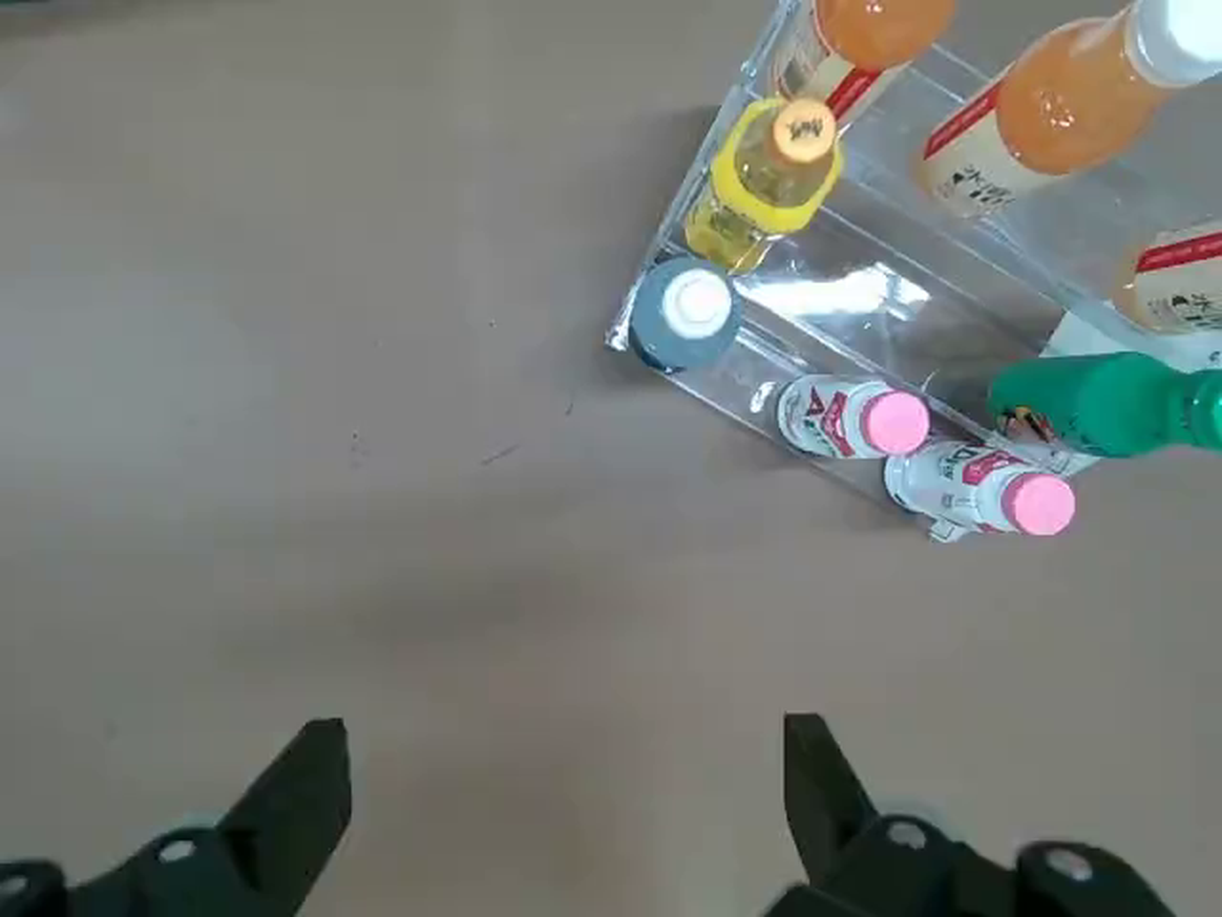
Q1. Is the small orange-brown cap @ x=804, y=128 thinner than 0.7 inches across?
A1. no

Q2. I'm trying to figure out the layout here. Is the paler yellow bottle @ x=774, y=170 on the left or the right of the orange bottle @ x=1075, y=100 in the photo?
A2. left

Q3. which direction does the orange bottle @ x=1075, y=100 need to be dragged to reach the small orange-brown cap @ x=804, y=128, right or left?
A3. left

